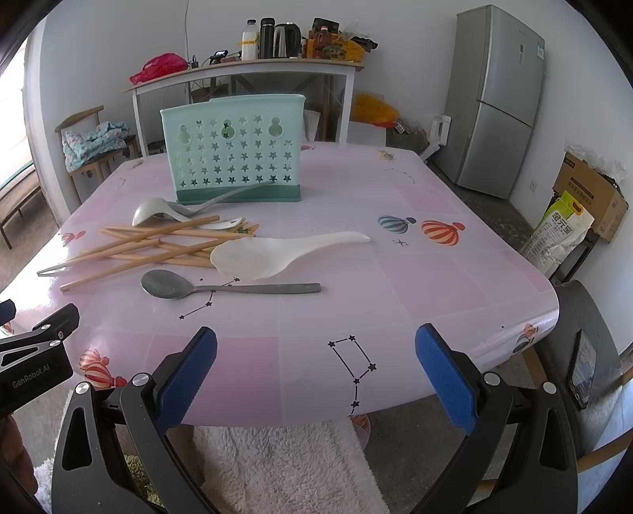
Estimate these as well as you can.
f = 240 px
Length of the straight line joining the spot at <330, 165> and the grey metal spoon located at <222, 288>?
roughly 33.2 centimetres
Length of the straight line joining the spot at <395, 59> and the white plastic rice paddle located at <273, 255>?
roughly 221.3 centimetres
Length of the straight line joining the spot at <357, 155> and the spot at <329, 93>?
roughly 131.6 centimetres
Length of the straight line joining the spot at <135, 207> and the spot at <474, 409>?
roughly 43.4 centimetres
